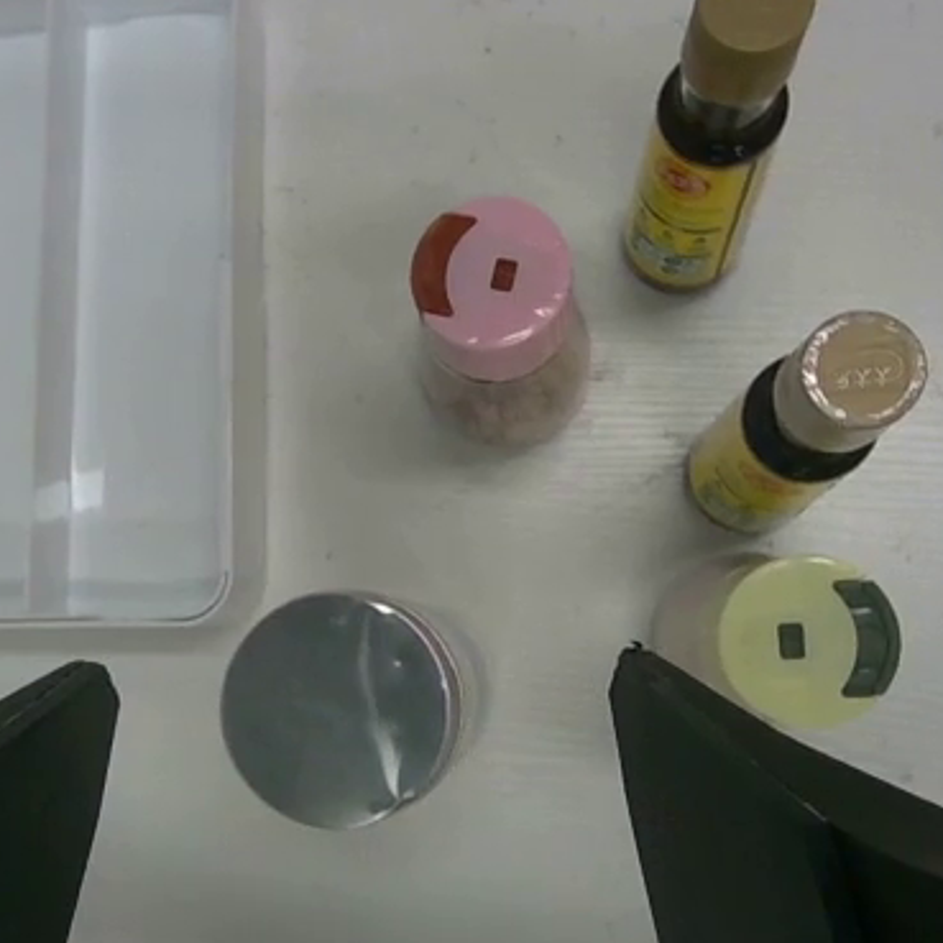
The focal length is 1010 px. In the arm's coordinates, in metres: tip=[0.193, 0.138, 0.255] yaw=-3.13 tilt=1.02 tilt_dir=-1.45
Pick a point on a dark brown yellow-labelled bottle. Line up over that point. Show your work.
Dark brown yellow-labelled bottle: pixel (727, 103)
Going straight down, the gripper lands at: (442, 686)
Offset right in the image ≈ 0.076 m
Offset up in the image ≈ 0.149 m
Image right, in the arm's axes = (cos(yaw), sin(yaw)) = (cos(-3.13), sin(-3.13)) = (-1.000, -0.012)
Image up, in the arm's axes = (-sin(yaw), cos(yaw)) = (0.012, -1.000)
Move = offset right × image right + offset up × image up = 0.076 × (-1.000, -0.012) + 0.149 × (0.012, -1.000) = (-0.074, -0.150) m
Target = tip + move = (0.193, 0.138) + (-0.074, -0.150) = (0.119, -0.012) m
Length of the move = √((-0.074)² + (-0.150)²) = 0.167 m
Already lined up (within 0.02 m)? 0.167 ≥ 0.02, so no
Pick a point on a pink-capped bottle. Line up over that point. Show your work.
Pink-capped bottle: pixel (504, 333)
Going straight down, the gripper lands at: (442, 686)
Offset right in the image ≈ 0.014 m
Offset up in the image ≈ 0.100 m
Image right, in the arm's axes = (cos(yaw), sin(yaw)) = (cos(-3.13), sin(-3.13)) = (-1.000, -0.012)
Image up, in the arm's axes = (-sin(yaw), cos(yaw)) = (0.012, -1.000)
Move = offset right × image right + offset up × image up = 0.014 × (-1.000, -0.012) + 0.100 × (0.012, -1.000) = (-0.013, -0.100) m
Target = tip + move = (0.193, 0.138) + (-0.013, -0.100) = (0.180, 0.038) m
Length of the move = √((-0.013)² + (-0.100)²) = 0.101 m
Already lined up (within 0.02 m)? 0.101 ≥ 0.02, so no
